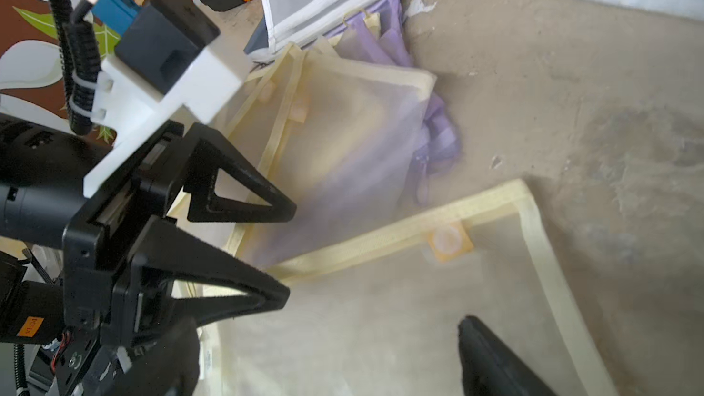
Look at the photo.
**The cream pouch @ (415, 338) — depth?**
Approximately 0.185 m

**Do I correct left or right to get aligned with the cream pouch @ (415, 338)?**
Right

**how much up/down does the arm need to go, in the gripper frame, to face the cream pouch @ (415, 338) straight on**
Down 0.084 m

